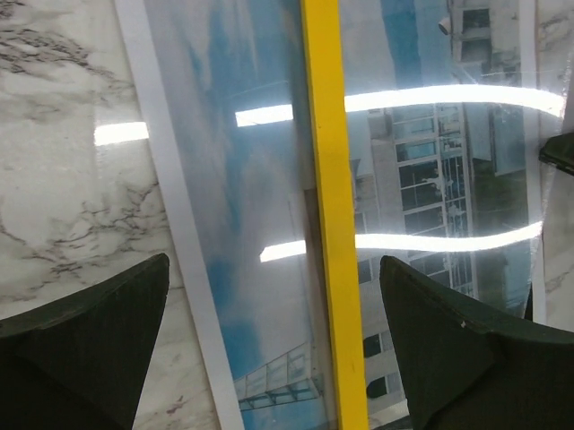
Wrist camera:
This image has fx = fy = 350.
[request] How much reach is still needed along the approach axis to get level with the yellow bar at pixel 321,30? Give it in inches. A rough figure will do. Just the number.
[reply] 5
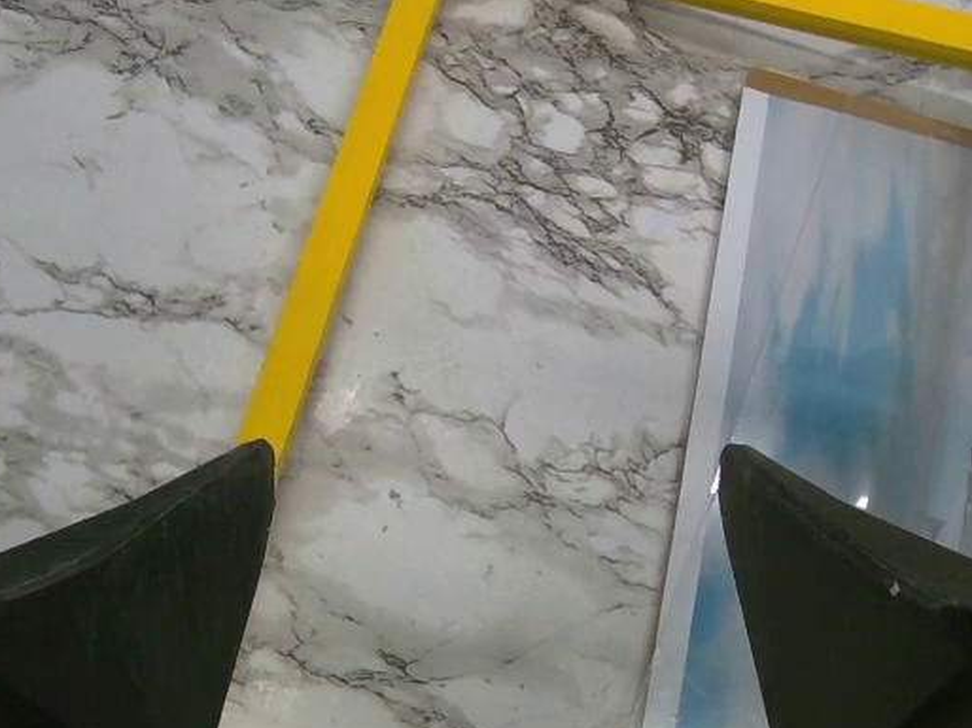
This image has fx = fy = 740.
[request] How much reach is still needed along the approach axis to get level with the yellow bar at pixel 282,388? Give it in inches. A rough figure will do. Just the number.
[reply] 5
